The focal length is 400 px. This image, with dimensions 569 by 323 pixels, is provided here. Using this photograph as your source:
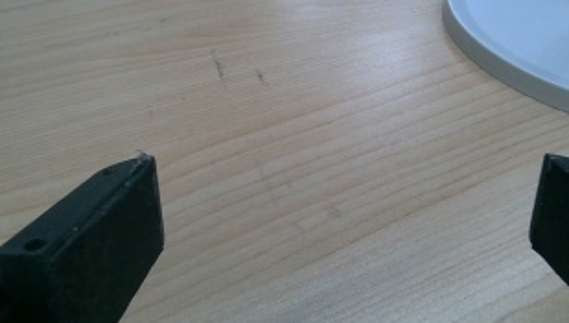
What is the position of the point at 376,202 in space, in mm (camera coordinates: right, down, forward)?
(38, 17, 164)

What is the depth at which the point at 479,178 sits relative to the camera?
168mm

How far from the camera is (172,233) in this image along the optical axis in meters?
0.161

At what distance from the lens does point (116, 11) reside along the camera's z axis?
0.288 metres

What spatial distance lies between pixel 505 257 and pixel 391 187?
50 millimetres

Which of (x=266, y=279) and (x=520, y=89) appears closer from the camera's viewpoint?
(x=266, y=279)

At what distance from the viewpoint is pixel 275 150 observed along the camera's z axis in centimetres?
18.7

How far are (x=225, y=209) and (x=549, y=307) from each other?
12.2 cm

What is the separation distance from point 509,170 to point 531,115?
0.042 m

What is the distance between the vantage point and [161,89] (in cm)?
22.4

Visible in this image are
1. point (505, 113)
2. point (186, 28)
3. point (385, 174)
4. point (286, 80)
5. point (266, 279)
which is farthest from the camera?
point (186, 28)

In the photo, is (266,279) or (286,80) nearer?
(266,279)

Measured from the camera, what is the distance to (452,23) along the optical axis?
23.9cm

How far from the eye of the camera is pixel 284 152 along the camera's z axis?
0.611 ft

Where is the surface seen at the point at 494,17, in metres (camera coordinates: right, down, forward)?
(0.128, -0.087, 0.233)

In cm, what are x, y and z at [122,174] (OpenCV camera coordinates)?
(-3.3, 0.3, 8.3)

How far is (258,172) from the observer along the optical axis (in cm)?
17.9

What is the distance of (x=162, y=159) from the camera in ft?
0.617

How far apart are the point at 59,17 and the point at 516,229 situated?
31.4 centimetres

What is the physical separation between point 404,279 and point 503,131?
94 millimetres

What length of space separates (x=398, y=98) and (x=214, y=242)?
11.9 cm

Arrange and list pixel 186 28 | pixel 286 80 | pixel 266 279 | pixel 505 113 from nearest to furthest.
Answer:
pixel 266 279 < pixel 505 113 < pixel 286 80 < pixel 186 28
